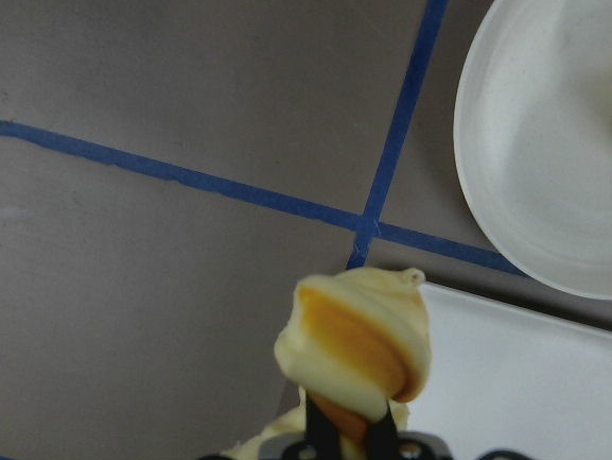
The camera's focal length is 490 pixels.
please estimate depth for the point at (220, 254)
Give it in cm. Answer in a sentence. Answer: The point at (220, 254) sits 29.5 cm from the camera.
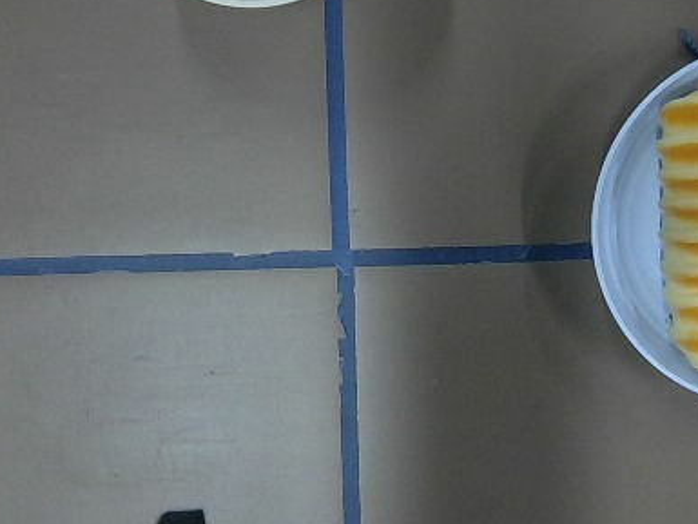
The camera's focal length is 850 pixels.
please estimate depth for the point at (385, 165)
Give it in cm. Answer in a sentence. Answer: The point at (385, 165) sits 47.0 cm from the camera.
